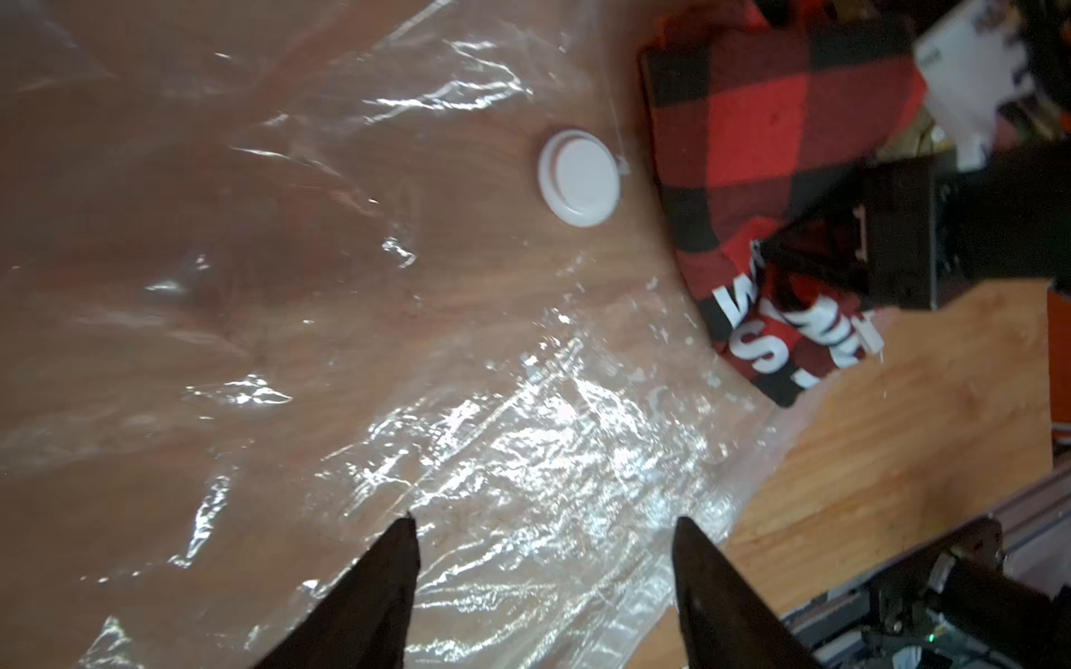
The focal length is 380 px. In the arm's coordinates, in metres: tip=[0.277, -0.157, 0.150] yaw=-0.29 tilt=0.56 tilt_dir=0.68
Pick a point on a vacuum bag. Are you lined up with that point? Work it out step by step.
Vacuum bag: pixel (232, 289)
Going straight down, the gripper lands at: (463, 414)
Gap right in the image ~ -0.112 m
Gap up in the image ~ 0.068 m
Image right, in the arm's axes = (cos(yaw), sin(yaw)) = (cos(-0.29), sin(-0.29)) = (0.958, -0.286)
Image up, in the arm's axes = (-sin(yaw), cos(yaw)) = (0.286, 0.958)
Move = gap right * image right + gap up * image up = -0.112 * (0.958, -0.286) + 0.068 * (0.286, 0.958) = (-0.088, 0.097) m
New position = tip + move = (0.277, -0.157) + (-0.088, 0.097) = (0.189, -0.060) m
Length of the move = sqrt((-0.088)**2 + 0.097**2) = 0.131 m
Lined up (within 0.02 m)? 0.131 >= 0.02, so no
